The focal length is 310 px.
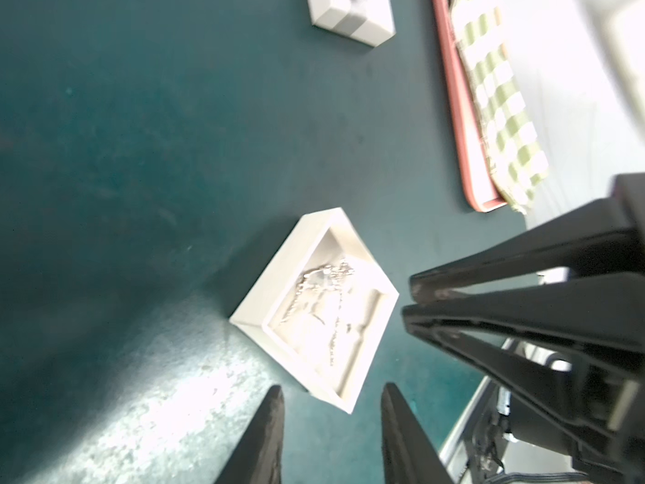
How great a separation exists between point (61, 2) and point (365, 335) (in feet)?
0.666

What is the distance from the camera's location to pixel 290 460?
0.171 meters

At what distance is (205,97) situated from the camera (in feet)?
0.498

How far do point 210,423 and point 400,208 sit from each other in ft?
0.643

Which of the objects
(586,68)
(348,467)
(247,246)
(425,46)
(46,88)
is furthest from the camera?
(586,68)

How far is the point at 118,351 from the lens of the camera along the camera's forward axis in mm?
122

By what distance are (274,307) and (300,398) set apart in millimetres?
66

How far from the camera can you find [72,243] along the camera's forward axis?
0.376 feet

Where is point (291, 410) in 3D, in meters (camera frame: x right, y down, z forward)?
(-0.017, 0.086, 0.173)

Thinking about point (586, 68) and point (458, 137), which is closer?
point (458, 137)

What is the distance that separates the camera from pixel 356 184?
22.5cm

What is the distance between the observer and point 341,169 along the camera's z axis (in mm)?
215

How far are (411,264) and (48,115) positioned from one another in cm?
24.1

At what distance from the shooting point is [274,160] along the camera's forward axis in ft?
0.580

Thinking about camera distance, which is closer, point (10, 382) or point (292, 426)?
point (10, 382)

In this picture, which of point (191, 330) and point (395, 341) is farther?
point (395, 341)

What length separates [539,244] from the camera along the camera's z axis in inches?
4.15

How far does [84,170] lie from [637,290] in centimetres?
18.1

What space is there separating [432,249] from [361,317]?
0.136 metres

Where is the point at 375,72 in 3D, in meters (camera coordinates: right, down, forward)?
(0.044, -0.133, 0.252)

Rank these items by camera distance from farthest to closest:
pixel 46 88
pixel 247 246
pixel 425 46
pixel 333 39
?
pixel 425 46, pixel 333 39, pixel 247 246, pixel 46 88

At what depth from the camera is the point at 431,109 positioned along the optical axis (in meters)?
0.317

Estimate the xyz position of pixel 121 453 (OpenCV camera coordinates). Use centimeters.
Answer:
(-7.5, 7.4, 12.1)
